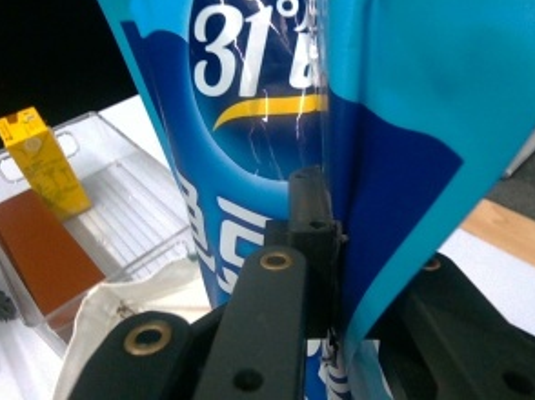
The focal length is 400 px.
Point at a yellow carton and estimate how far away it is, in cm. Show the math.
Location: (28, 139)
Endpoints: (15, 114), (69, 215)
Span in pixels = sqrt((69 - 15)**2 + (215 - 114)**2) = 115 px
Physical span ~ 11.8 cm
Distance from the camera = focal length * physical span / span in pixels = 400 * 11.8 / 115 = 41.0 cm
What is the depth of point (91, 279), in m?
0.302
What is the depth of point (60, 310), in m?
0.267
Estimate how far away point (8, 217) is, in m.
0.368
